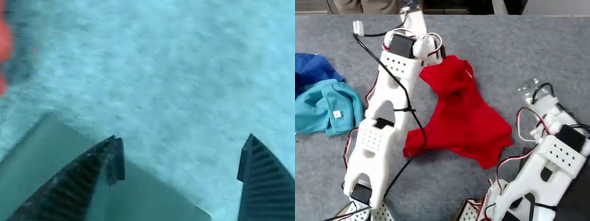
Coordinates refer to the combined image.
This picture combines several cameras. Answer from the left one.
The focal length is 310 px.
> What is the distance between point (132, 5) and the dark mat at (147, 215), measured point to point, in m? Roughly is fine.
0.15
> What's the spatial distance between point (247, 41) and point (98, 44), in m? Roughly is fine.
0.13
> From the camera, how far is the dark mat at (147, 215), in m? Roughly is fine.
0.23
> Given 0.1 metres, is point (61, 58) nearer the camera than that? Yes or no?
No.
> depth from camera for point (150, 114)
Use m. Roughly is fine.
0.23
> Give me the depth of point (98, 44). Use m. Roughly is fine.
0.20
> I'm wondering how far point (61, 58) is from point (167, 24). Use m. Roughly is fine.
0.08
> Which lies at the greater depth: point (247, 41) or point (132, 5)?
point (247, 41)
